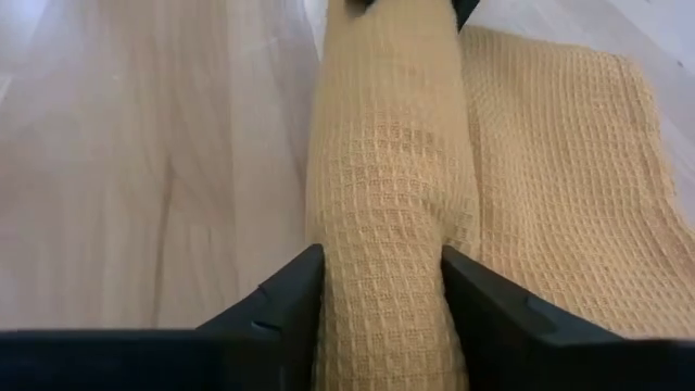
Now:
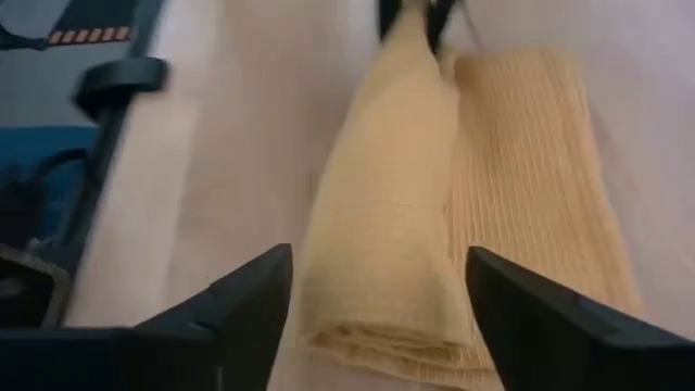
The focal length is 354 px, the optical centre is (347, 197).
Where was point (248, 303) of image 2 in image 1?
on the gripper
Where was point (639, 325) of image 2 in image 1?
on the gripper
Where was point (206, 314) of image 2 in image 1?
on the gripper
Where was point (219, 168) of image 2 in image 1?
[15, 144]
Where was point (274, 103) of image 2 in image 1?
[116, 60]
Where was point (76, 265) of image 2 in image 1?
out of view
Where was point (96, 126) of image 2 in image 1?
out of view
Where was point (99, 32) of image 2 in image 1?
out of view
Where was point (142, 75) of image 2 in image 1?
out of view
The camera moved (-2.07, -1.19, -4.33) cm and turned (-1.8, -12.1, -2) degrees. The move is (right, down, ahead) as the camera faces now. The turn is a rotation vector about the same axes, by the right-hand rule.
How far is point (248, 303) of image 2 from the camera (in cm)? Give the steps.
Same point in image 1: it moves with the camera, so can't triangulate
Estimated depth: about 6.9 cm
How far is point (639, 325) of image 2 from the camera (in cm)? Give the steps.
Same point in image 1: it moves with the camera, so can't triangulate
Estimated depth: about 6.2 cm
